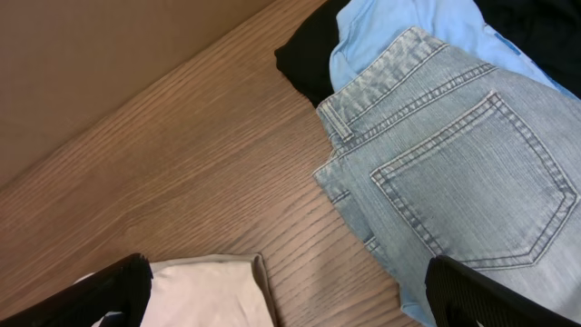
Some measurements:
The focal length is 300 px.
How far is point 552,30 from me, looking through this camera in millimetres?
301
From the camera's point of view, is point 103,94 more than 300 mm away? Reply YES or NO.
YES
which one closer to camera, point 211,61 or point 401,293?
point 401,293
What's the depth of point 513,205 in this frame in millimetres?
242
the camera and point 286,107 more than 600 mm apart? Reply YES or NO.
NO
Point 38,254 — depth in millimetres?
392
